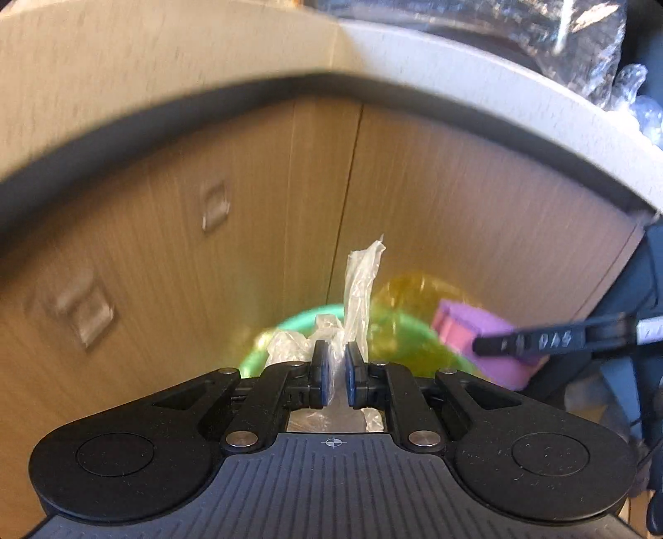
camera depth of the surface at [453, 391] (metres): 0.079
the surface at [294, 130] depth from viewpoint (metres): 0.270
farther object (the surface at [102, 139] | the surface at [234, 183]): surface at [234, 183]
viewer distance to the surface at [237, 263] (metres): 0.269
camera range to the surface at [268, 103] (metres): 0.215
